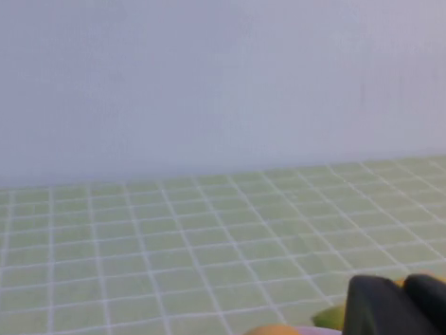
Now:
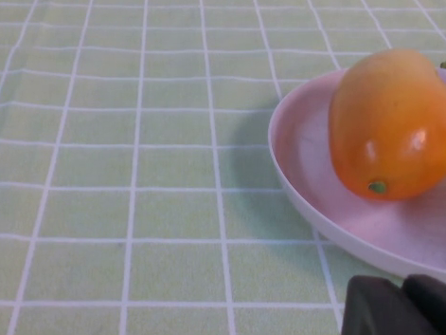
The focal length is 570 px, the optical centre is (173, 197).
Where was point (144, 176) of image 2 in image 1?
out of view
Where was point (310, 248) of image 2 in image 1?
out of view
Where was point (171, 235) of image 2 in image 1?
out of view
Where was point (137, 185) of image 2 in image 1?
out of view
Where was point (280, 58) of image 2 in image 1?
[176, 323]
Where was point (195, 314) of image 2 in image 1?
out of view
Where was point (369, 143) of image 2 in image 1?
out of view
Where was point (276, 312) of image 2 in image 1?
out of view
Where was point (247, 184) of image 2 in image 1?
out of view
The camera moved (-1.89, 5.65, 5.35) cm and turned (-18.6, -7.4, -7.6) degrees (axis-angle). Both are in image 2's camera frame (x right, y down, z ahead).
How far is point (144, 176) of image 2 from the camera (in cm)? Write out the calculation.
Same point in image 1: out of view, so can't triangulate
Depth by eye ~ 33.0 cm
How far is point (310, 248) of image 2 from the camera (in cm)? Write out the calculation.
Same point in image 1: out of view, so can't triangulate
Depth by eye ~ 28.9 cm
